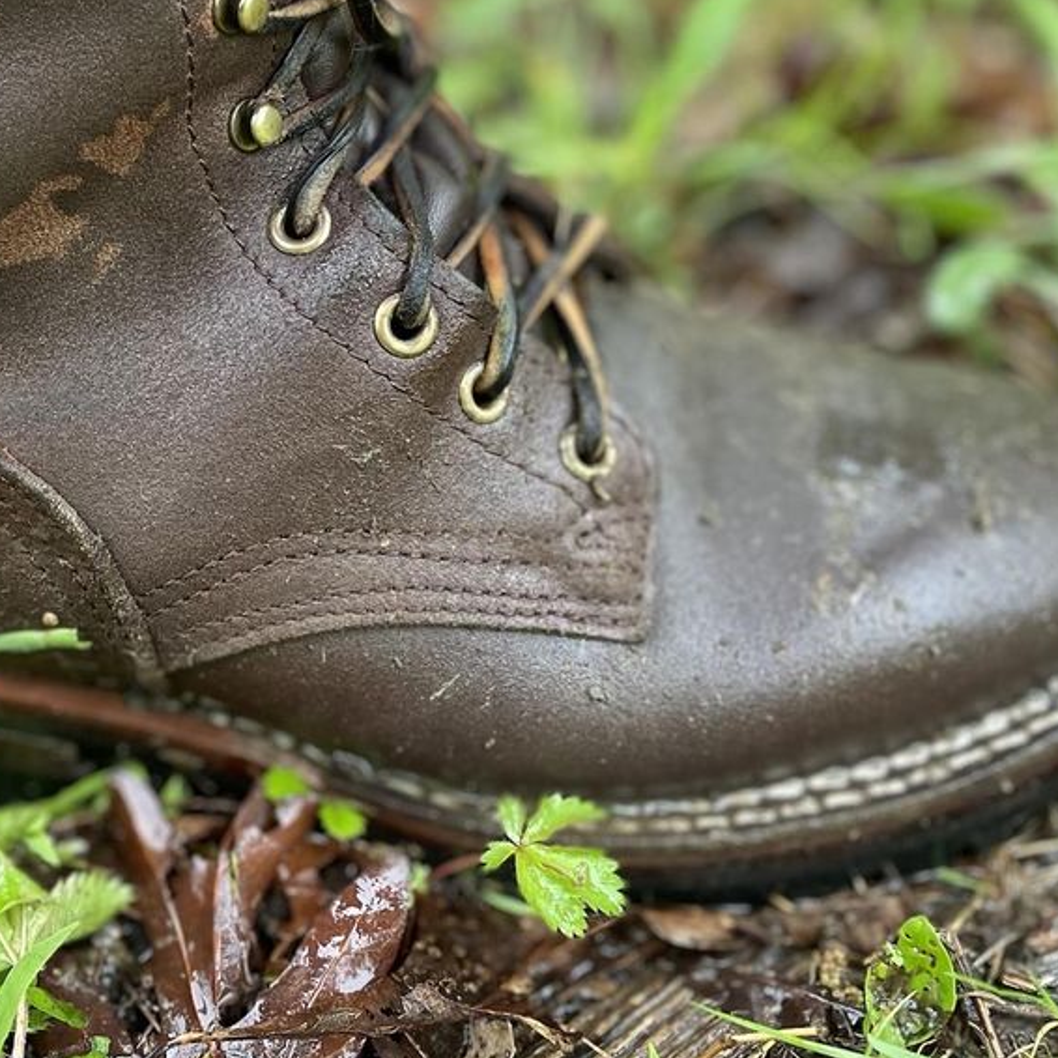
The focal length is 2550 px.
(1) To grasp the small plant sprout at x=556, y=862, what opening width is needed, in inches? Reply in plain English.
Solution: Width-wise, the small plant sprout at x=556, y=862 comes in at 1in.
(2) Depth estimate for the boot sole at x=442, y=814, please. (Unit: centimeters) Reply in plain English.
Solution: The distance from the camera to the boot sole at x=442, y=814 is 48cm.
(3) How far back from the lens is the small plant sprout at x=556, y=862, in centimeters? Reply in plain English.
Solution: From the lens, the small plant sprout at x=556, y=862 is about 44cm away.
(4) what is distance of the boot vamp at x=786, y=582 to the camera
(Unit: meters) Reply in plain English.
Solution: The camera is separated from the boot vamp at x=786, y=582 by 0.47m.
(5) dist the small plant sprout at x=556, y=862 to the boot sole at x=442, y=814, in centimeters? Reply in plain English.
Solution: The Euclidean distance from the small plant sprout at x=556, y=862 to the boot sole at x=442, y=814 measures 4cm.
